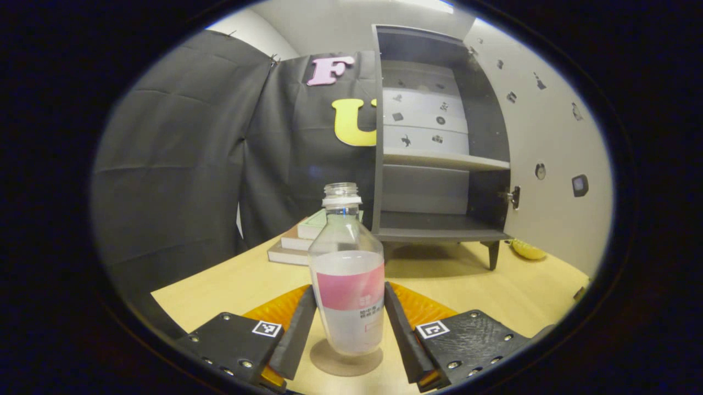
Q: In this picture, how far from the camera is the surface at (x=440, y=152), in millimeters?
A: About 346 mm
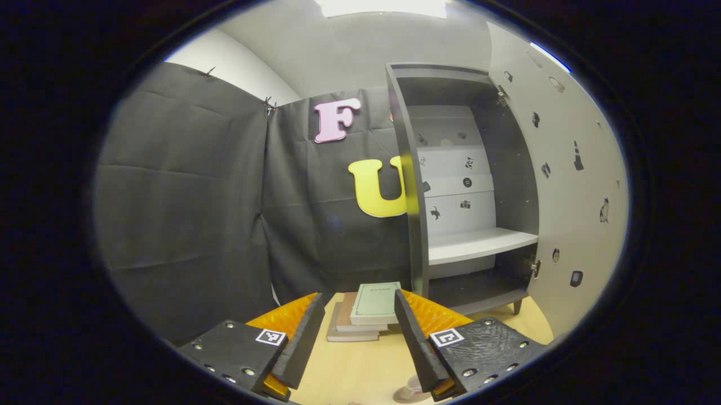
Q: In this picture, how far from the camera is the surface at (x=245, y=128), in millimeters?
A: About 861 mm
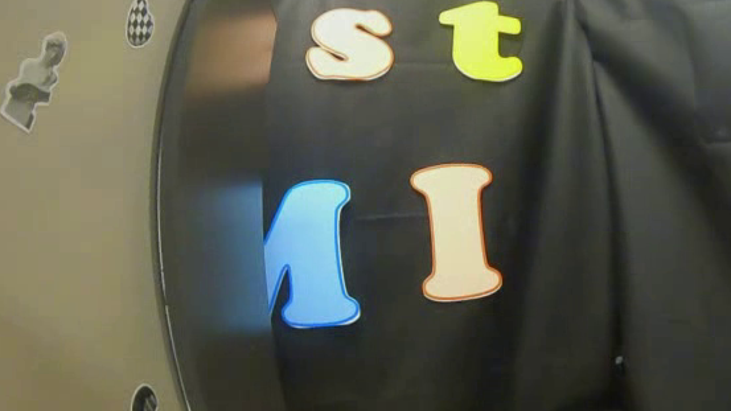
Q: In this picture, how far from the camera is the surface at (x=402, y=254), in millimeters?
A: About 785 mm
